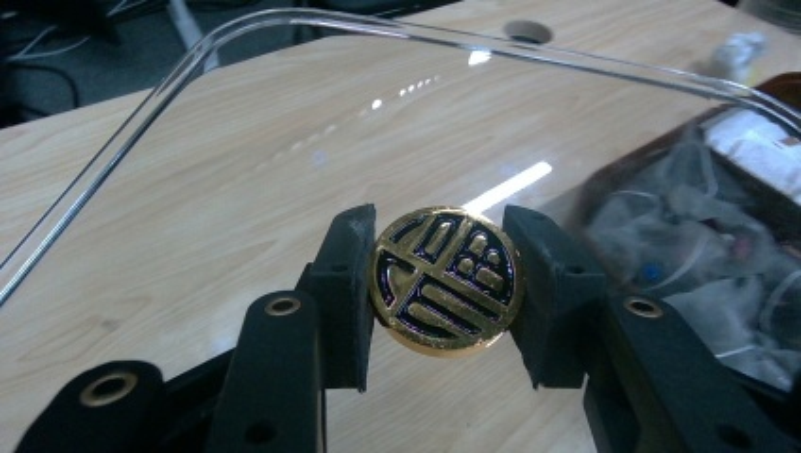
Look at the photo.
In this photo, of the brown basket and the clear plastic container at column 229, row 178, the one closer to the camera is the brown basket.
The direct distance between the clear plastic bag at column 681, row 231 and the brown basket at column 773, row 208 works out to 72 millimetres.
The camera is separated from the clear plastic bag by 191 millimetres.
